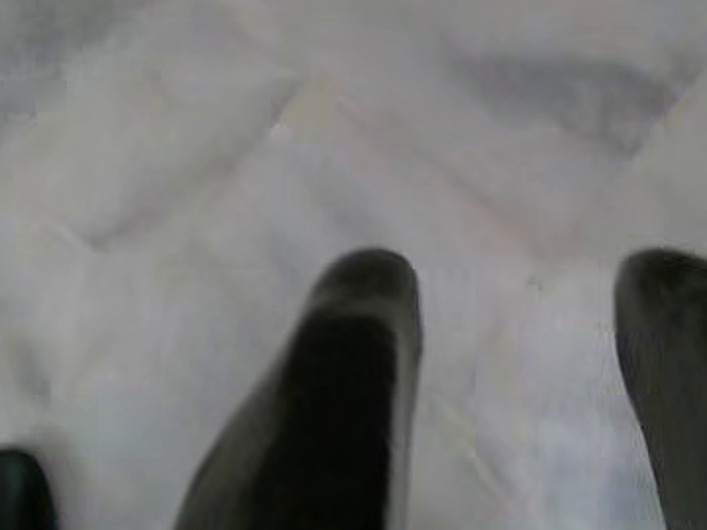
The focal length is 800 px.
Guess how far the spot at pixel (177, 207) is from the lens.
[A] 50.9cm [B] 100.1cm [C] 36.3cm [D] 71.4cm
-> [D] 71.4cm
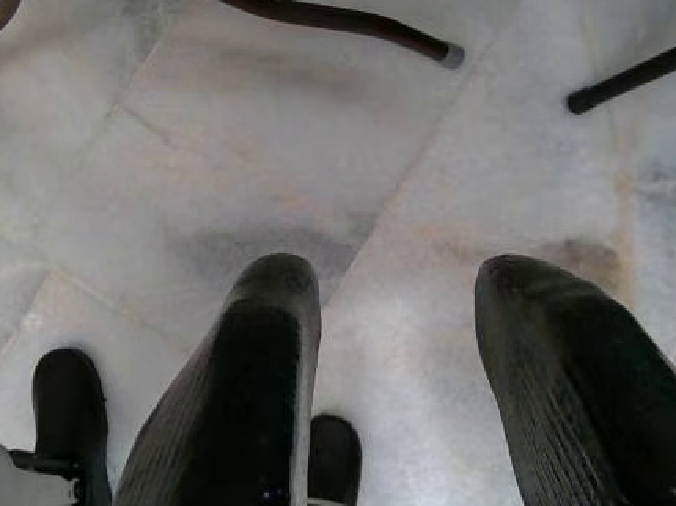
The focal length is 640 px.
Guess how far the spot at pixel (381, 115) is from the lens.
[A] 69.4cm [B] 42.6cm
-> [A] 69.4cm
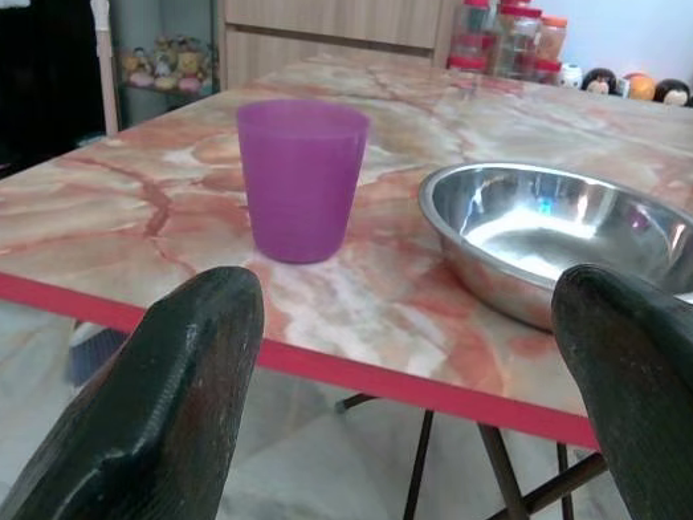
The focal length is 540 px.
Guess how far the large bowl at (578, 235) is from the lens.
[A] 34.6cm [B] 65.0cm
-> [A] 34.6cm
